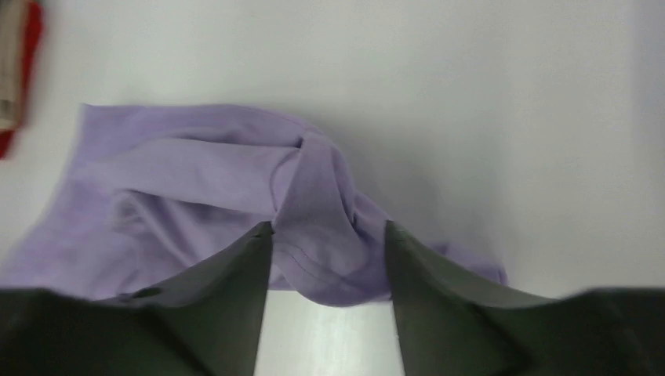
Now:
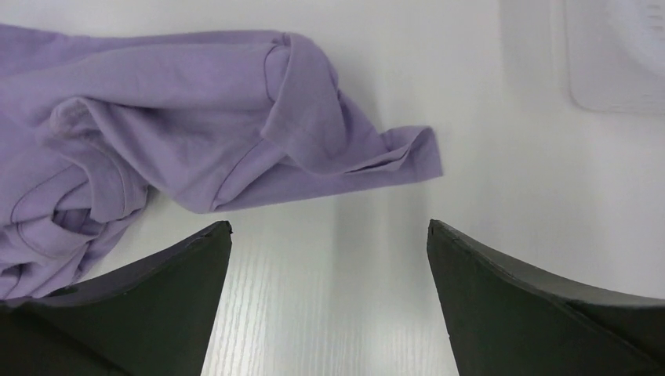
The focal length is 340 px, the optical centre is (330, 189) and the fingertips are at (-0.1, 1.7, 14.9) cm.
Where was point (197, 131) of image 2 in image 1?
[234, 216]
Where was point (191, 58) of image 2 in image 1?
[212, 160]
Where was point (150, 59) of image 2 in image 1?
[179, 156]
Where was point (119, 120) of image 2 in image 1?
[163, 209]
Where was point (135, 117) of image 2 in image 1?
[176, 205]
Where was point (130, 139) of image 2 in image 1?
[173, 227]
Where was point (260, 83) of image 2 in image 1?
[268, 201]
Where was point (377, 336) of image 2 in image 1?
out of view
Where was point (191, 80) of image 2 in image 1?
[210, 184]
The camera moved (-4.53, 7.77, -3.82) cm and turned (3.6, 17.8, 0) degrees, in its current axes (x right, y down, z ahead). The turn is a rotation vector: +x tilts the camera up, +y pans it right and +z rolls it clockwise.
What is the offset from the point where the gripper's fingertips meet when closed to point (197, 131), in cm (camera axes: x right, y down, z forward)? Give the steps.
Match in image 1: (234, 216)
Lens distortion: small
With the camera's turn undone = (234, 216) rotated by (-3.6, -17.8, 0) degrees = (103, 244)
Parallax in y = 244 - 131 = 113 px
Pixels from centre = 244 - 189 = 55 px
Depth = (focal length * move down - pixels from centre * move ahead) / parallax = (340 * 7.77 - 55 * (-3.82)) / 113 = (2641.8 - (-210.1)) / 113 = 2851.9 / 113 = 25.2 cm
Right of the camera = (x - centre x) * depth / focal length = (197 - 330) * 25.2 / 340 = -9.9 cm
Down from the camera = (y - centre y) * depth / focal length = (131 - 189) * 25.2 / 340 = -4.3 cm
From the fingertips = (right, down, depth) - fingertips = (-9.9, -4.3, 25.2) - (-0.1, 1.7, 14.9) = (-9.8, -6.0, 10.3) cm
Would the fingertips close on that exact spot? no
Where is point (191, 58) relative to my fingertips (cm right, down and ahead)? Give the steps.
Match in image 1: (212, 160)
Lens distortion: small
With the camera's turn undone = (212, 160) rotated by (-3.6, -17.8, 0) degrees = (75, 178)
Parallax in y = 178 - 58 = 120 px
Pixels from centre = 178 - 189 = -11 px
Depth = (focal length * move down - pixels from centre * move ahead) / parallax = (340 * 7.77 - (-11) * (-3.82)) / 120 = (2641.8 - 42.02) / 120 = 2599.78 / 120 = 21.7 cm
Right of the camera ≈ -9.0 cm
Down from the camera ≈ -8.5 cm
From the fingertips = (right, down, depth) - fingertips = (-9.0, -8.5, 21.7) - (-0.1, 1.7, 14.9) = (-8.9, -10.2, 6.8) cm
Would the fingertips close on that exact spot? no
